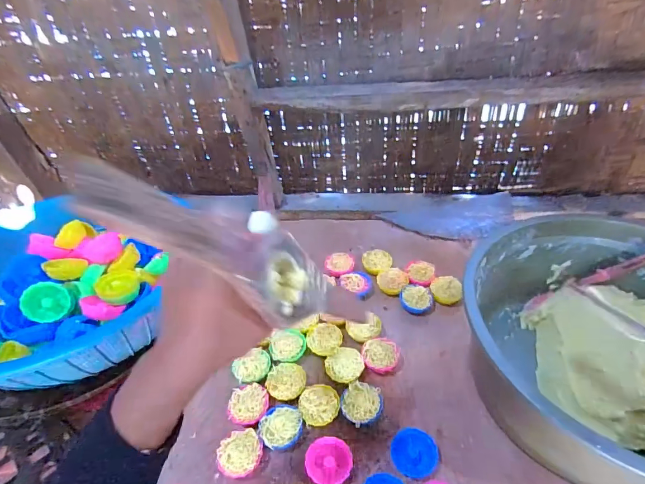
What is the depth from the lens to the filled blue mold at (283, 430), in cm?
52.3
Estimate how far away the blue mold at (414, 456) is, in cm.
49.9
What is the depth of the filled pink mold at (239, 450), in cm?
50.2
